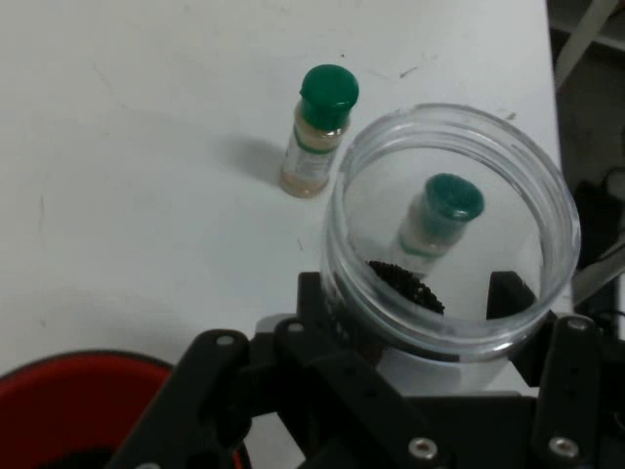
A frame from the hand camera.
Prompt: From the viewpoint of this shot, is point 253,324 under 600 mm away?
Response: yes

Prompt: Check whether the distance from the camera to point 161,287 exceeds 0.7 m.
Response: no

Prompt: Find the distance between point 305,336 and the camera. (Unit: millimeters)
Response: 139 mm

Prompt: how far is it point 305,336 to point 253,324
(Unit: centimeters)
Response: 25.3 cm

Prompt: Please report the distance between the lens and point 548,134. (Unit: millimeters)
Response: 522 mm

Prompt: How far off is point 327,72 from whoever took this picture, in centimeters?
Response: 36.6 cm

